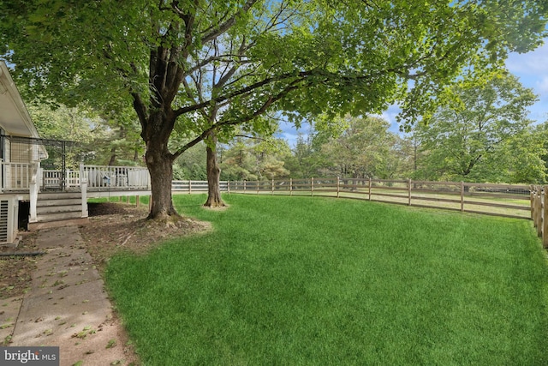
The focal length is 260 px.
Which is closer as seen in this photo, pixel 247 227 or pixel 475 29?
pixel 475 29

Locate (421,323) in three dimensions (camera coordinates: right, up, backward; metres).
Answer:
(1.91, -1.82, -3.36)

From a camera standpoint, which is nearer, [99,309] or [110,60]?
[99,309]

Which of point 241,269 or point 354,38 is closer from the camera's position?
point 241,269

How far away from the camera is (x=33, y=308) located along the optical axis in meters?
3.51

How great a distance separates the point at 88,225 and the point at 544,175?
2715 cm

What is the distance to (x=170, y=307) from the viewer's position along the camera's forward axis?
356 centimetres

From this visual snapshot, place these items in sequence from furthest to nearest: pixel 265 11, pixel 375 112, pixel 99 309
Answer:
1. pixel 265 11
2. pixel 375 112
3. pixel 99 309

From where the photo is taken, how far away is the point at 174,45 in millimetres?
6449

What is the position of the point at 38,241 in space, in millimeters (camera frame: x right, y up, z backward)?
(-6075, -1500, -6680)

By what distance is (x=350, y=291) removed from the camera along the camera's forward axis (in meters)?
4.13

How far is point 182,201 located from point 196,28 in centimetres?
1022

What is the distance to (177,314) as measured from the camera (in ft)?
11.2

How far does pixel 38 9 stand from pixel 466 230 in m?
10.1

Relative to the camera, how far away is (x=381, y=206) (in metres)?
10.5

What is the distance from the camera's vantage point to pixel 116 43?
5344 millimetres

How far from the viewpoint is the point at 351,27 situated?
6301 mm

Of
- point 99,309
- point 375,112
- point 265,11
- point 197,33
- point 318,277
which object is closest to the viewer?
point 99,309

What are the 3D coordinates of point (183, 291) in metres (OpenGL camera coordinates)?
(-1.40, -1.67, -4.02)

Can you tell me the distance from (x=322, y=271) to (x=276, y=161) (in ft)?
110

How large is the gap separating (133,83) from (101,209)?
8521 mm

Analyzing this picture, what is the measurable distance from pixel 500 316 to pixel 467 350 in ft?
3.61

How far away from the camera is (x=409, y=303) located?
3.83 metres
